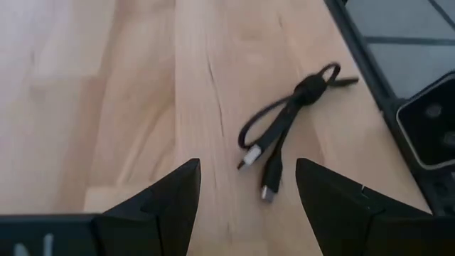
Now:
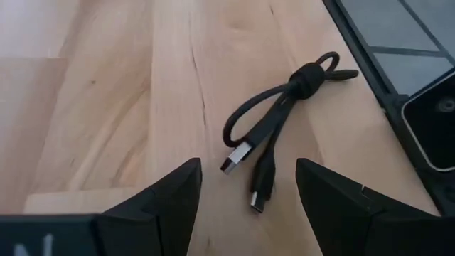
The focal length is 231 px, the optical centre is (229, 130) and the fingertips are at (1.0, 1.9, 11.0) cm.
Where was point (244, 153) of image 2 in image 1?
[256, 155]
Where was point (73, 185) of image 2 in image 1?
[120, 181]
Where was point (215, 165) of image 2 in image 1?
[232, 164]
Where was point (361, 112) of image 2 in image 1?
[361, 115]
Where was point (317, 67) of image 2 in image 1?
[319, 79]
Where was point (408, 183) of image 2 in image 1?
[402, 179]
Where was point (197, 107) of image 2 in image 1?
[215, 114]
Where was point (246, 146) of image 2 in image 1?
[257, 150]
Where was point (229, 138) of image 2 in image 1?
[243, 143]
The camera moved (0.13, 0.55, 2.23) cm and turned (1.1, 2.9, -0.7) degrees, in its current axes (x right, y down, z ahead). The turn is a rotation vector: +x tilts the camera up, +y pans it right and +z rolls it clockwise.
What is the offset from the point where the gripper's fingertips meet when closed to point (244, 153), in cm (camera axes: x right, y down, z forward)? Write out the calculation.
Match in image 1: (256, 155)
Lens distortion: small
With the camera's turn undone = (256, 155) rotated by (-1.1, -2.9, 0.7) degrees = (244, 160)
Shift in y = 160 - 153 = 7 px, too small to triangulate
Estimated depth ≈ 10.8 cm
Right of the camera = (x - centre x) × depth / focal length = (244 - 229) × 10.8 / 231 = 0.7 cm
Down from the camera = (y - centre y) × depth / focal length = (153 - 130) × 10.8 / 231 = 1.1 cm
Offset = (right, down, depth) - fingertips = (0.7, 1.1, 10.8) - (1.0, 1.9, 11.0) = (-0.3, -0.8, -0.2) cm
Between the fingers? yes
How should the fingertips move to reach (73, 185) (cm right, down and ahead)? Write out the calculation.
Match in image 1: (120, 181)
Lens distortion: small
With the camera's turn undone = (120, 181) rotated by (-1.1, -2.9, 0.7) degrees = (104, 186)
Shift in x = 104 - 73 = 31 px
Pixels from centre = 104 - 229 = -125 px
Depth = (focal length × move right - pixels from centre × move ahead) / shift = (231 × 0.13 - (-125) × 2.23) / 31 = (30.03 - (-278.75)) / 31 = 308.78 / 31 = 10.0 cm
Right of the camera = (x - centre x) × depth / focal length = (73 - 229) × 10.0 / 231 = -6.8 cm
Down from the camera = (y - centre y) × depth / focal length = (185 - 130) × 10.0 / 231 = 2.4 cm
Offset = (right, down, depth) - fingertips = (-6.8, 2.4, 10.0) - (1.0, 1.9, 11.0) = (-7.8, 0.5, -1.0) cm
Between the fingers? no
